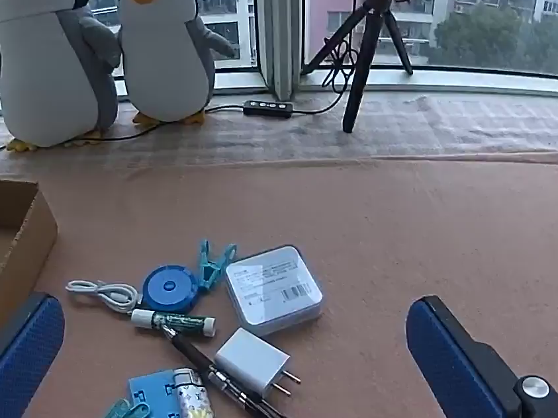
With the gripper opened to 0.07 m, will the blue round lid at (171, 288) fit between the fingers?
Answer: Yes
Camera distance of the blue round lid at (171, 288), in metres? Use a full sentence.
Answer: From the lens, the blue round lid at (171, 288) is about 0.343 m away.
